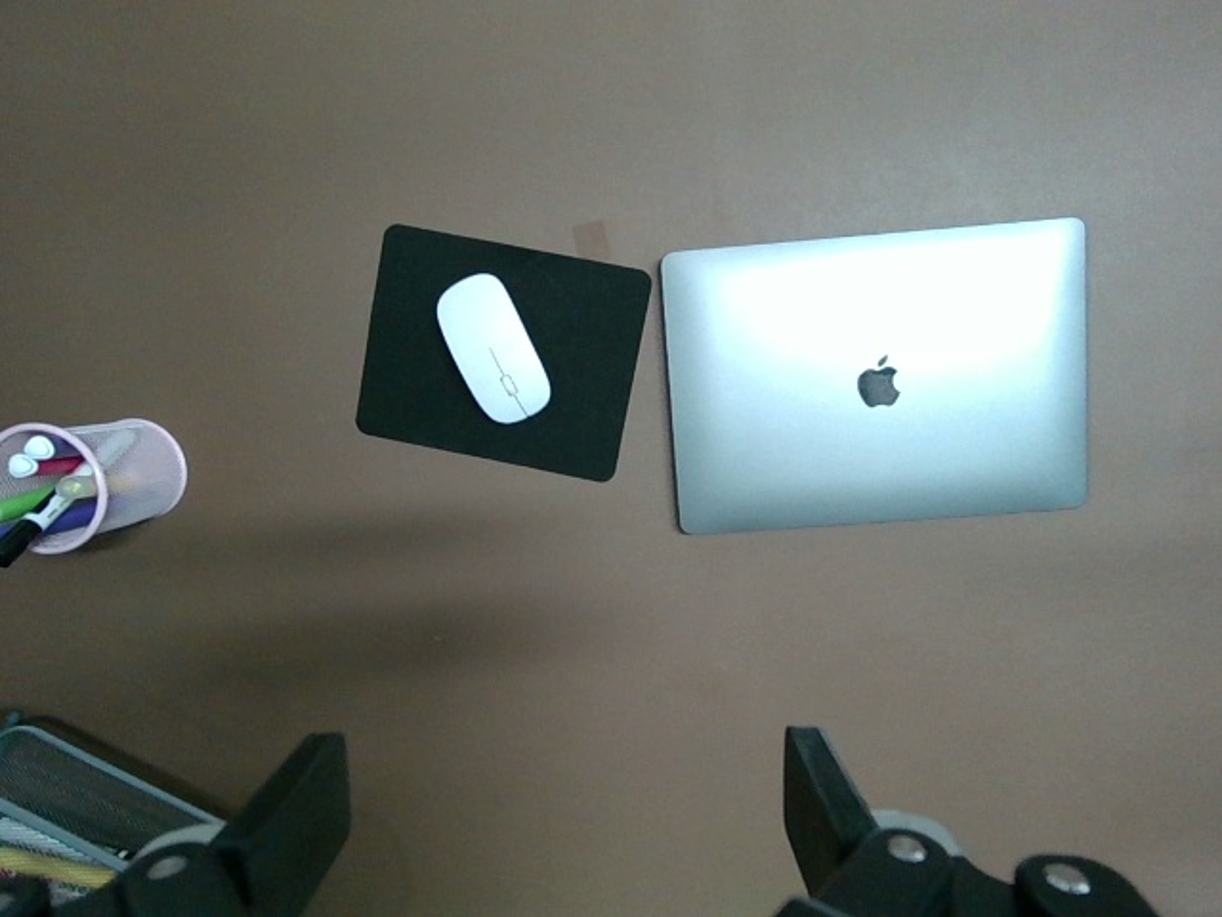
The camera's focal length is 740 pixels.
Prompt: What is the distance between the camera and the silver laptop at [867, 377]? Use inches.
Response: About 21 inches.

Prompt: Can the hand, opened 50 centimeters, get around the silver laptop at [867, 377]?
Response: Yes

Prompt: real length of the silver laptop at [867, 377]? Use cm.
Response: It's about 30 centimeters long.

